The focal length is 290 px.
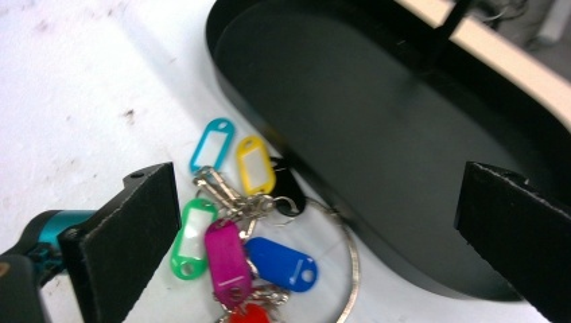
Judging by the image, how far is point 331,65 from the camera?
243 millimetres

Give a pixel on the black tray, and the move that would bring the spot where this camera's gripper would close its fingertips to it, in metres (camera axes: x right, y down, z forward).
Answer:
(377, 135), offset (0.060, -0.026, 0.104)

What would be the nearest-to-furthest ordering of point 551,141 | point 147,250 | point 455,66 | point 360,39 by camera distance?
point 147,250 → point 551,141 → point 455,66 → point 360,39

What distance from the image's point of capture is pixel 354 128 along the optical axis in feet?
0.716

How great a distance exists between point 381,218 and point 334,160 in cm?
5.0

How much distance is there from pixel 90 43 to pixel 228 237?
21.0 centimetres

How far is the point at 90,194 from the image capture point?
19.1 centimetres

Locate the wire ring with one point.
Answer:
(350, 260)

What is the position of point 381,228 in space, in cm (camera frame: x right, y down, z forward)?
(6.2, 4.3, 18.8)

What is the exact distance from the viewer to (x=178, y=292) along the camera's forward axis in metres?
0.168

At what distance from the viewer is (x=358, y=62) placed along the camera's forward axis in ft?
0.807

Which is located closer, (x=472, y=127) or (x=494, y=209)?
(x=494, y=209)

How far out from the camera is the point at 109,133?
0.690ft

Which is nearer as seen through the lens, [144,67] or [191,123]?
[191,123]

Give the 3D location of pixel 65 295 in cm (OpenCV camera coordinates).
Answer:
(-12.5, 7.6, 16.5)

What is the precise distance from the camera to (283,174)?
0.641ft

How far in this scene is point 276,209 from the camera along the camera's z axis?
0.594 ft

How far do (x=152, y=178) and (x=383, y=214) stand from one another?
0.505 ft

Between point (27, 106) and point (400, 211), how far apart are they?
280 millimetres
